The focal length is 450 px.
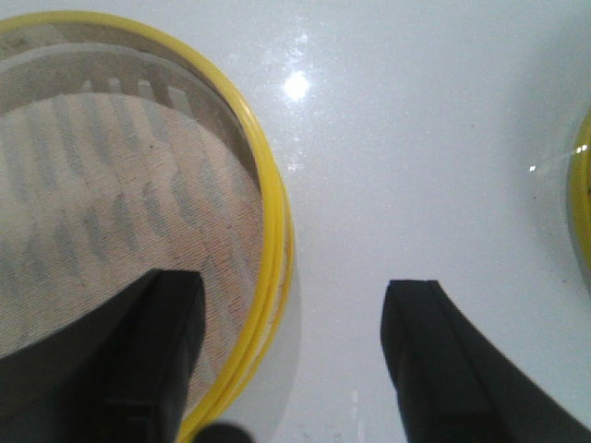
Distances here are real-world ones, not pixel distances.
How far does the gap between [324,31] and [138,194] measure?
152 mm

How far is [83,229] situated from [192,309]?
0.600ft

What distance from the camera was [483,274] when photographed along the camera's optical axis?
0.243 m

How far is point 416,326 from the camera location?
0.092 metres

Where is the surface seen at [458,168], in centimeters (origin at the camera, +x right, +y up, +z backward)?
(9.2, 1.9, -25.9)

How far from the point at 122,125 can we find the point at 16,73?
2.34 inches

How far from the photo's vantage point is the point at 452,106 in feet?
0.881

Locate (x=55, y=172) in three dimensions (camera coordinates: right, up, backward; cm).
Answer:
(-13.6, 1.6, -25.9)

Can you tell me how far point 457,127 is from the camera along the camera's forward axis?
0.870 ft

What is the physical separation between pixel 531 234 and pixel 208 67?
7.51 inches

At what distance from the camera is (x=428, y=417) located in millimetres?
76

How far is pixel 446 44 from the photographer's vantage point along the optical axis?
27.9cm

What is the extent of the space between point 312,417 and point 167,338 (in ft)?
0.550

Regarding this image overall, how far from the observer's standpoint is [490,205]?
9.94 inches

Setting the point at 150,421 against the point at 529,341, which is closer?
the point at 150,421

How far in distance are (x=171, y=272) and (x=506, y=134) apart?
0.221 m

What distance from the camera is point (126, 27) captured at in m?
0.224

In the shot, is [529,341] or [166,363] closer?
[166,363]

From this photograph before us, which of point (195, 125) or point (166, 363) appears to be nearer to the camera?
point (166, 363)

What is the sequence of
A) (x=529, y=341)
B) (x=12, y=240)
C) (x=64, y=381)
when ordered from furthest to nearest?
(x=12, y=240) > (x=529, y=341) > (x=64, y=381)

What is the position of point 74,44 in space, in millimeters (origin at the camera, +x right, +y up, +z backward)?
(-118, 83, -244)

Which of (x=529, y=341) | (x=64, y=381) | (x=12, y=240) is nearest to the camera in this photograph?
(x=64, y=381)

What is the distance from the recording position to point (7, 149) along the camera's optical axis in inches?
10.18
